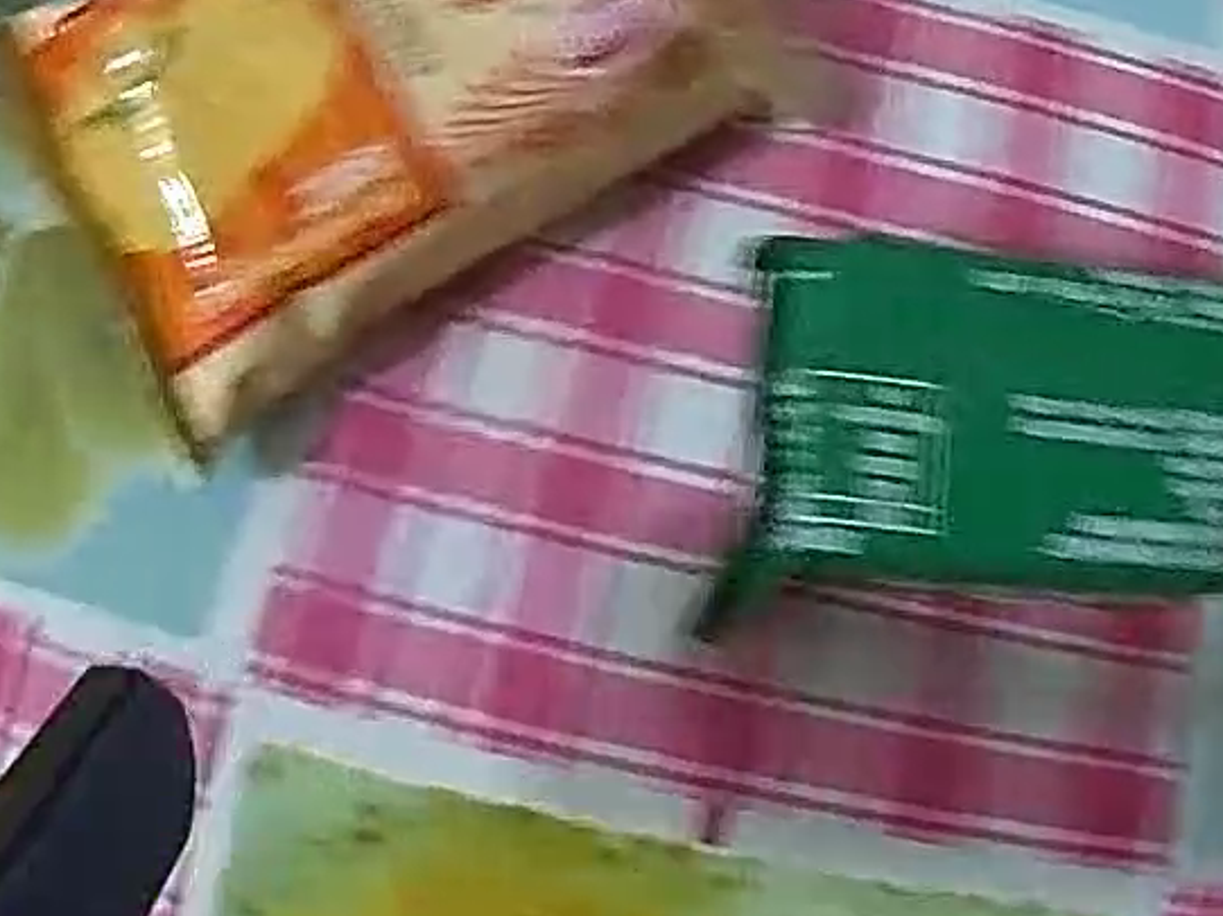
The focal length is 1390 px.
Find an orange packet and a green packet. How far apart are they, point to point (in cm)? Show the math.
Orange packet: at (369, 116), depth ≈ 16.2 cm
Green packet: at (1036, 433), depth ≈ 16.3 cm
Gap across the image ≈ 8.8 cm
Depth gap = 16.3 - 16.2 = 0.1 cm
Straight-line distance = √(gap across the image² + depth gap²) = √(8.8² + 0.1²) = 8.8 cm
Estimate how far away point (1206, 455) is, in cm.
16.4
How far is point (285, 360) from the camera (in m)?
0.161
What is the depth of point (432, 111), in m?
0.163
